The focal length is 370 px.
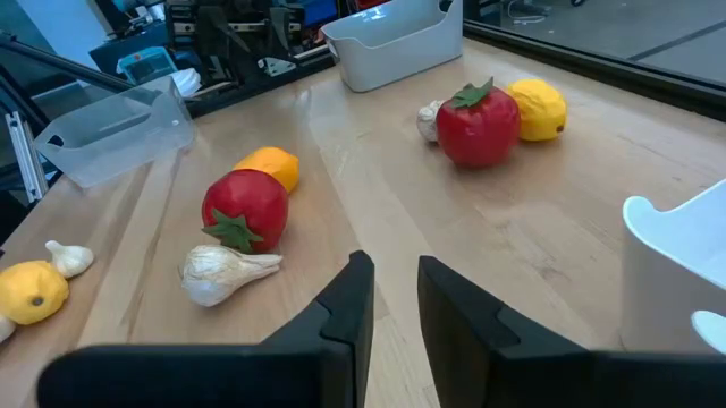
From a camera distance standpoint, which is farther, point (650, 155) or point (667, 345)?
point (650, 155)

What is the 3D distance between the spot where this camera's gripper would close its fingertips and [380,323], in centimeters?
13.1

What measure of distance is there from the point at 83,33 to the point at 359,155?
392.9cm

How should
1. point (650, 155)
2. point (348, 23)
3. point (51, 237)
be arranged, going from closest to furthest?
point (650, 155) → point (51, 237) → point (348, 23)

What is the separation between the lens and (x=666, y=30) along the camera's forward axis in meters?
2.283

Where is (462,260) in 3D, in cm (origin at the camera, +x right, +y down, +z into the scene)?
(6.6, 3.6, 25.0)

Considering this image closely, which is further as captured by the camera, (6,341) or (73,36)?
(73,36)

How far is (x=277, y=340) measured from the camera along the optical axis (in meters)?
0.059

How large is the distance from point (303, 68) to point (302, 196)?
404 mm

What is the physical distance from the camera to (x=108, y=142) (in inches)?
20.35

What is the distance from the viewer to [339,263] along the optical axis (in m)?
0.278

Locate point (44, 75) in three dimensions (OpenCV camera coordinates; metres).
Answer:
(-0.509, -0.209, 0.578)

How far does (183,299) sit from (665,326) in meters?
0.305

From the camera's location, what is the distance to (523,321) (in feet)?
0.222

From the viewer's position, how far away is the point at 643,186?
10.10 inches

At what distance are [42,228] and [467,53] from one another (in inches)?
25.00

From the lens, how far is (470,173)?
32.0 cm

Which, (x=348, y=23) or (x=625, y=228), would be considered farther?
(x=348, y=23)

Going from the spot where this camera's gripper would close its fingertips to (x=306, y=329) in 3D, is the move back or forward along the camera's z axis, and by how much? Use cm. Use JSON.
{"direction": "back", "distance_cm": 4.6}

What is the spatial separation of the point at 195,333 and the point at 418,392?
0.543 feet

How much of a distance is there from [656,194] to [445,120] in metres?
0.157

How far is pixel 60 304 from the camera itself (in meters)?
0.320

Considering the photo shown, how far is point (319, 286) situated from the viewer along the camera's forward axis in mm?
266

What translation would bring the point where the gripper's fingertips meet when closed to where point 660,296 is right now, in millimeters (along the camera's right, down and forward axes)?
(99, 15, 26)

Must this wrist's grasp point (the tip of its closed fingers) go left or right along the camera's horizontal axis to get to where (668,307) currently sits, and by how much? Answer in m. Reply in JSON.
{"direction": "right", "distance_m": 0.101}

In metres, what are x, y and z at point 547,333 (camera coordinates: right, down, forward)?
(0.032, 0.022, 0.064)

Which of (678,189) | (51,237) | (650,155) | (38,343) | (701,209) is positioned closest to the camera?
(701,209)
